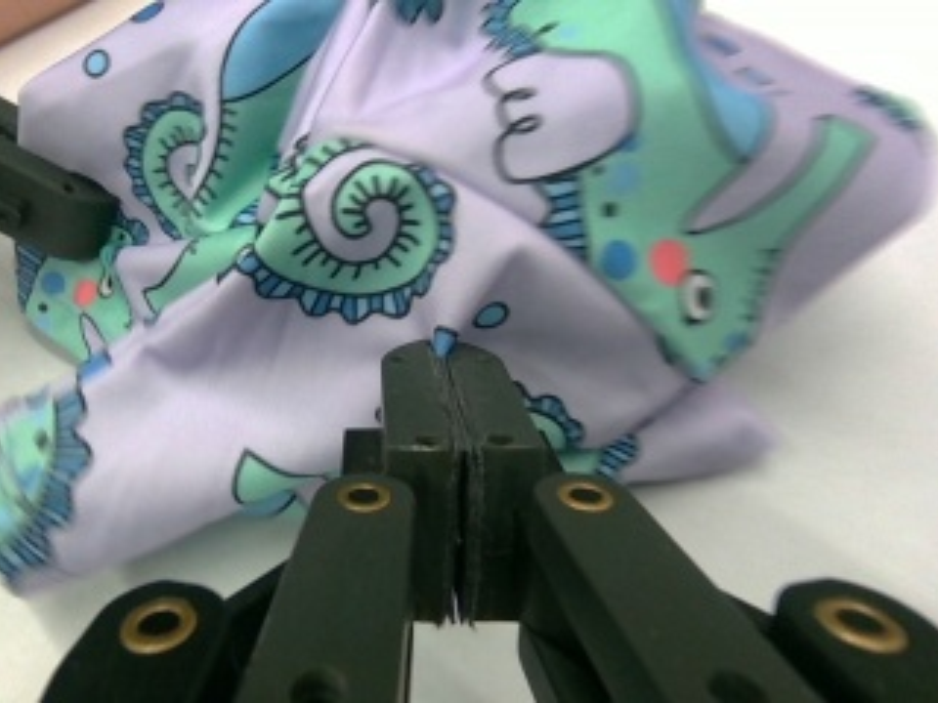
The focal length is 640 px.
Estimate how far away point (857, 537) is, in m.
0.120
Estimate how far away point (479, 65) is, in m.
0.117
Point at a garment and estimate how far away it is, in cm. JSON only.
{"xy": [567, 183], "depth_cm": 11.3}
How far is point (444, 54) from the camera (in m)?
0.122
